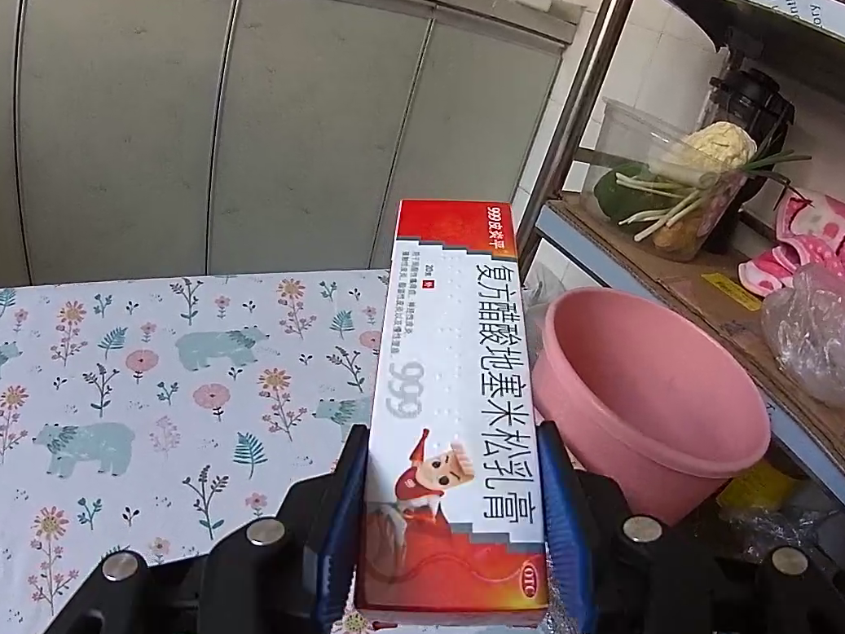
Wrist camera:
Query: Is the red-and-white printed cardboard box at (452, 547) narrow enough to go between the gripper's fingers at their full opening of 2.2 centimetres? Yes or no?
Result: No.
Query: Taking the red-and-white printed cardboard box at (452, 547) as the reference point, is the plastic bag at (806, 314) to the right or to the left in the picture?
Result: Right.
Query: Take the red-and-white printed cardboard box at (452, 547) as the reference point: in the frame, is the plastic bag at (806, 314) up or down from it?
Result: Up.
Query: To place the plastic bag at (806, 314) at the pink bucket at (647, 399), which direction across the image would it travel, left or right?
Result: Left.
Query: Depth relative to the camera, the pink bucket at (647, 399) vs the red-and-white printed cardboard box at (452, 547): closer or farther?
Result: Farther.
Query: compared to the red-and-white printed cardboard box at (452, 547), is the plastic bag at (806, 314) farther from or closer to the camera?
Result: Farther.
